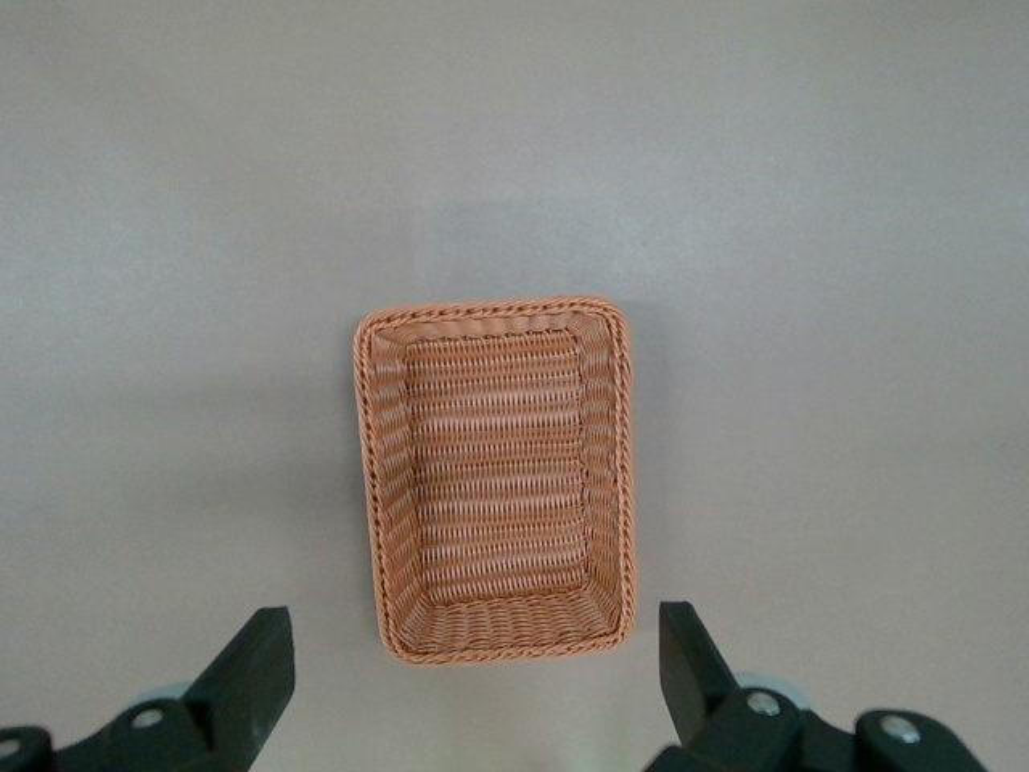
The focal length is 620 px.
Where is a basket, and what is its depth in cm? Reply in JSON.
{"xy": [494, 402], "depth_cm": 61.7}
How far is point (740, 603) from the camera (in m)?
0.661
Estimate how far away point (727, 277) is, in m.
0.609
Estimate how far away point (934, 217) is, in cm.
60.5
